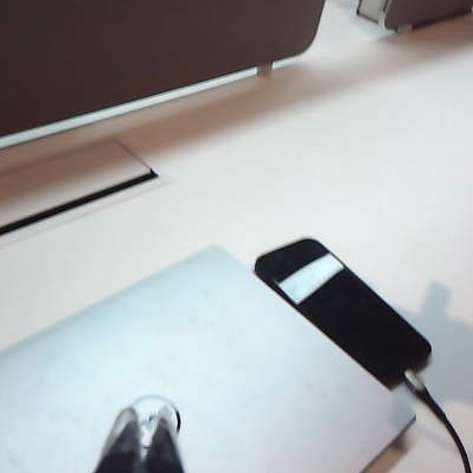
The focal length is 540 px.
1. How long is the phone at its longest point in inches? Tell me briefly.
The longest side of the phone is approximately 6.4 inches.
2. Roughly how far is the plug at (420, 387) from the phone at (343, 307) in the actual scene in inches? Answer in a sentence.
Measured in 3D, the distance from the plug to the phone is 3.5 inches.
